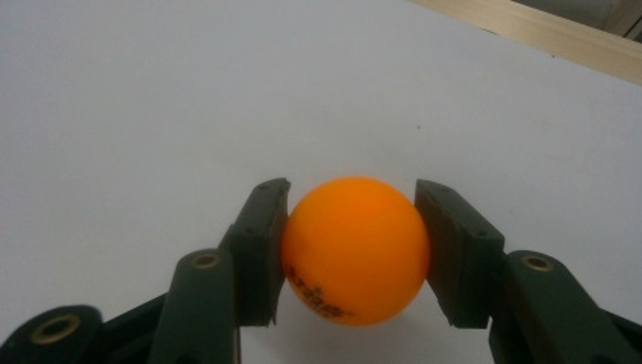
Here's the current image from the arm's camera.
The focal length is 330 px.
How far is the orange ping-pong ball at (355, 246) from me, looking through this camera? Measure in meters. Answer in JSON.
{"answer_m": 0.072}
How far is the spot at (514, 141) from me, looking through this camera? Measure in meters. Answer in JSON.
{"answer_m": 0.180}
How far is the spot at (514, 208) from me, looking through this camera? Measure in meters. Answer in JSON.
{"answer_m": 0.158}
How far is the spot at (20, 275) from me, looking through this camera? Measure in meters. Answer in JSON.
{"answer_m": 0.136}
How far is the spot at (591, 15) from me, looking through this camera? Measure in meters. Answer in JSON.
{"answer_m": 1.604}
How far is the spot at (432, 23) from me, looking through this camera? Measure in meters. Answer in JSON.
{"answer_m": 0.239}
